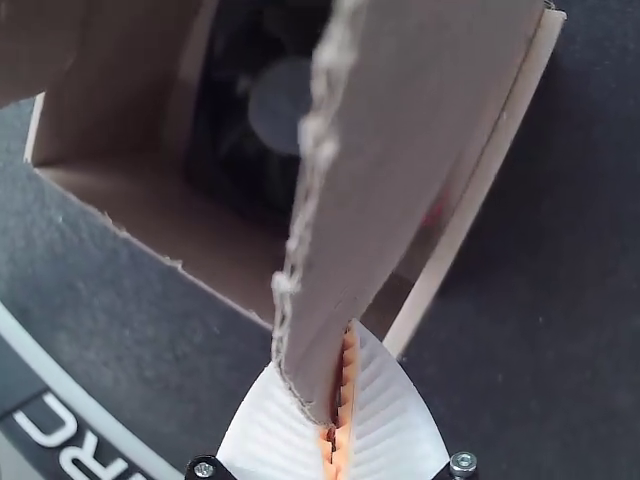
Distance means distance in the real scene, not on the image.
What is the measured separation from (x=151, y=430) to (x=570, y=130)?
1.037 ft

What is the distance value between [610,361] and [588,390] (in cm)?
1.8

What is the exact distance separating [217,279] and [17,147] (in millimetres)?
253

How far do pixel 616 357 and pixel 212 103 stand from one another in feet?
0.72

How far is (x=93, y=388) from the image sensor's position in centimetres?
36.0

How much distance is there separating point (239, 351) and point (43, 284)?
173mm

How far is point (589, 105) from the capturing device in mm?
199

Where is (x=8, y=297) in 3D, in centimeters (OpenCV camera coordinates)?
(-26.3, 3.7, 38.0)

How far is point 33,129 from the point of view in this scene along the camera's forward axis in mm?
196

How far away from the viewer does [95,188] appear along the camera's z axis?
0.21m

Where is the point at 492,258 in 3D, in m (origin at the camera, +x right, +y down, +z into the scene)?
(0.072, 0.003, 0.232)

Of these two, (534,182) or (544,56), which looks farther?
(534,182)

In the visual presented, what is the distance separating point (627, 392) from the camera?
0.720 feet

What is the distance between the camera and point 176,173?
0.860 feet

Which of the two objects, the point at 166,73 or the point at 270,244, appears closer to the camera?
the point at 270,244

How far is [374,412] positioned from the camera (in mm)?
116

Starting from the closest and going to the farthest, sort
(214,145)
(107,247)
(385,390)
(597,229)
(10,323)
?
(385,390) < (597,229) < (214,145) < (107,247) < (10,323)

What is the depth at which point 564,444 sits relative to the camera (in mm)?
238

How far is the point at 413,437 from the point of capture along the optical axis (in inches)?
4.31

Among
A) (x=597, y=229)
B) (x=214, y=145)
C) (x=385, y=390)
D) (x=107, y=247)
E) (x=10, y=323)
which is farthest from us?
(x=10, y=323)

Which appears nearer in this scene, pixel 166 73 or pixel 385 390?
pixel 385 390

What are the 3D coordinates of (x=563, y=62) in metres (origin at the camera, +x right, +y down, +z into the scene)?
(0.099, -0.080, 0.199)

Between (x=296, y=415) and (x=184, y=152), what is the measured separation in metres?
0.19
